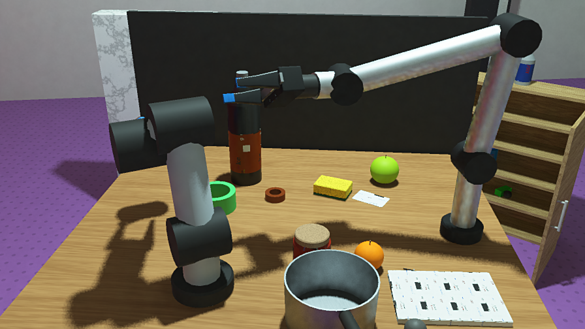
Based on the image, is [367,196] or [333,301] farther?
[367,196]

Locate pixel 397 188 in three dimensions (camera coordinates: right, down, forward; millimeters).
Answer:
(291, 66, 1394)

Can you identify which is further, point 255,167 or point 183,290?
point 255,167

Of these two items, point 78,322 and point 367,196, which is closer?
point 78,322

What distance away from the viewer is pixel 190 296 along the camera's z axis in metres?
0.945

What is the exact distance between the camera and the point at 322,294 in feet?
3.247

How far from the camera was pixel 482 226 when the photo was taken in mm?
1156

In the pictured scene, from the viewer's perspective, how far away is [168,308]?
0.959 m

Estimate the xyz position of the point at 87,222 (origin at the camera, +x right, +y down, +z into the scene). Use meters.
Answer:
(-0.498, 0.142, 1.227)

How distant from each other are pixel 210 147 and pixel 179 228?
75.5cm

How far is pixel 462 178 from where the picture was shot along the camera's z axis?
3.633 feet

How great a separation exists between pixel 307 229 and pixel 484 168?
1.309 ft

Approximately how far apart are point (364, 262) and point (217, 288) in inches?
11.11

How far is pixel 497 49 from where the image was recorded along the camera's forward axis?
0.983 meters

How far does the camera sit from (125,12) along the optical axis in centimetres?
213.2

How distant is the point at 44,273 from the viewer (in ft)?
3.446

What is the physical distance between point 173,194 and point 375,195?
618 mm
